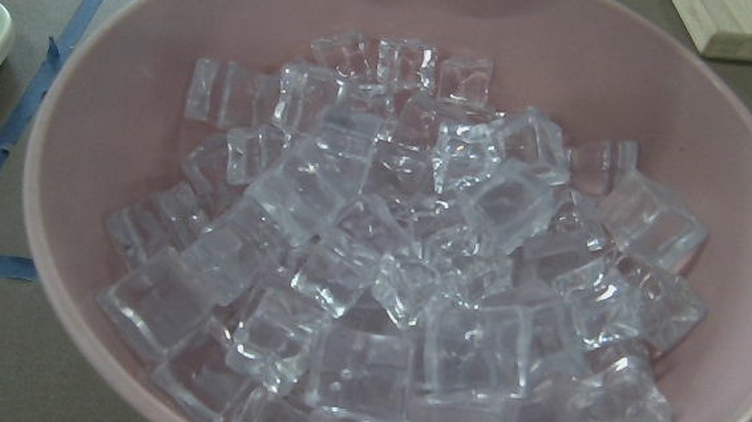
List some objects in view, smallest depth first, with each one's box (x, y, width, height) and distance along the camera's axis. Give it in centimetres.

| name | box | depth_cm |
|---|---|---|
| clear ice cube | [306, 322, 107, 99] | 15.5 |
| clear ice cube | [97, 248, 117, 114] | 16.1 |
| clear ice cube | [106, 182, 103, 87] | 18.8 |
| clear ice cube | [460, 159, 95, 96] | 19.8 |
| clear ice cube | [599, 170, 109, 102] | 19.8 |
| clear ice cube | [225, 125, 61, 59] | 20.9 |
| clear ice cube | [217, 61, 63, 69] | 21.8 |
| clear ice cube | [567, 141, 72, 55] | 21.8 |
| clear ice cube | [311, 31, 65, 51] | 23.7 |
| clear ice cube | [377, 38, 60, 54] | 24.0 |
| clear ice cube | [437, 56, 56, 51] | 24.1 |

